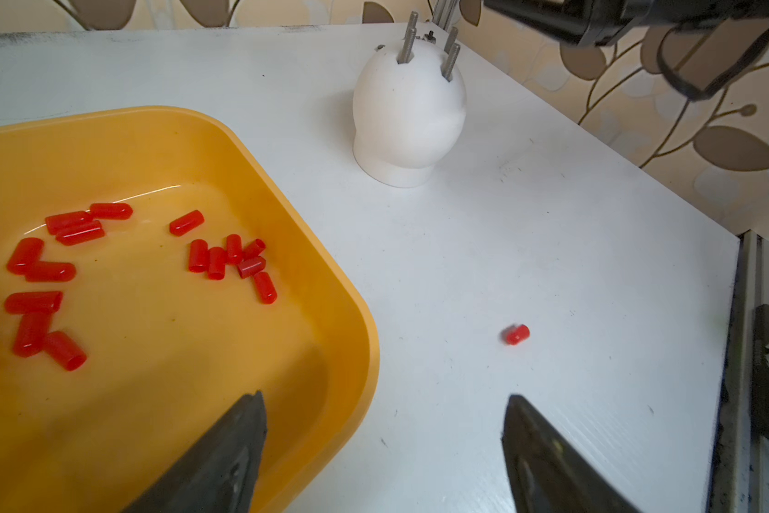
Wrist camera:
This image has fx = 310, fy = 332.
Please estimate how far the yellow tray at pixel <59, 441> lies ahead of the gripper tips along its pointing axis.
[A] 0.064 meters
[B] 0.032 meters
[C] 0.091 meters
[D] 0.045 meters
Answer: B
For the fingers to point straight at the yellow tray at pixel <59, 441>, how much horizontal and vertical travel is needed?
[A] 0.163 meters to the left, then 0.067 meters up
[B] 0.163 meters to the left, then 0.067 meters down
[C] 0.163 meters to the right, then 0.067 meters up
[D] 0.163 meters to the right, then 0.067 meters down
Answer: B
